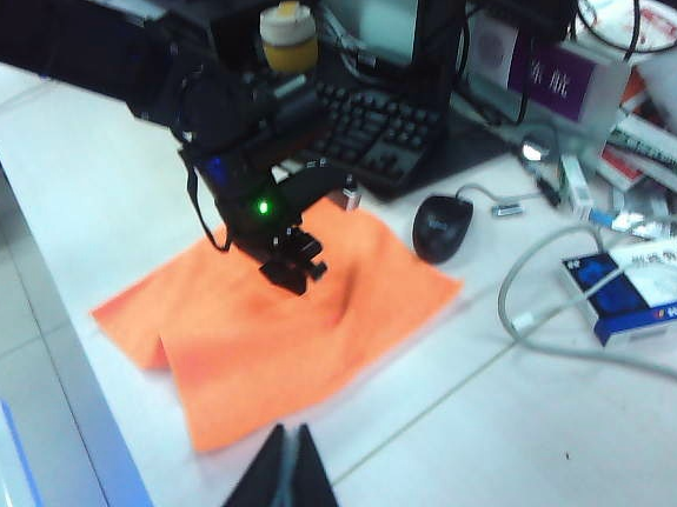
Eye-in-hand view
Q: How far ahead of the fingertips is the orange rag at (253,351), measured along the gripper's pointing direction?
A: 31.5 cm or so.
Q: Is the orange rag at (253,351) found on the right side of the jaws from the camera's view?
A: No.
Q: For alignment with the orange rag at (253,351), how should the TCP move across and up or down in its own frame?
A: Shift 8.1 cm to the left and 29.7 cm down.
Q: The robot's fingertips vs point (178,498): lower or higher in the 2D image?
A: The robot's fingertips are higher in the 2D image.
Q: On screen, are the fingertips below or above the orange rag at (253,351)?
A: In the photo, the fingertips are below the orange rag at (253,351).
